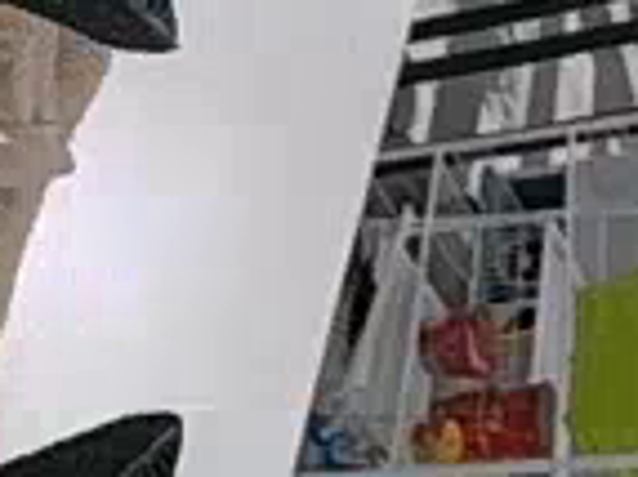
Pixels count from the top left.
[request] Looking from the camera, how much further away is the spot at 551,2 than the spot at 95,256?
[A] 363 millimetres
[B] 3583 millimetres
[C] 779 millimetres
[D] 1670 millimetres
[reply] [D]
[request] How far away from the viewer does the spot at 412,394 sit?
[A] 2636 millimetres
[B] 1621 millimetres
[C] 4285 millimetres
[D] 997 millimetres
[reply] [B]
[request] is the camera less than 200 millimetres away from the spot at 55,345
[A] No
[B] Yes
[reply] [A]
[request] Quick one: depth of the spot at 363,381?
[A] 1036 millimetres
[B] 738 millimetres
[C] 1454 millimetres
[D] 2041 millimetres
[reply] [D]
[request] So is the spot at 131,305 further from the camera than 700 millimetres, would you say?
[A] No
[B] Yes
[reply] [A]
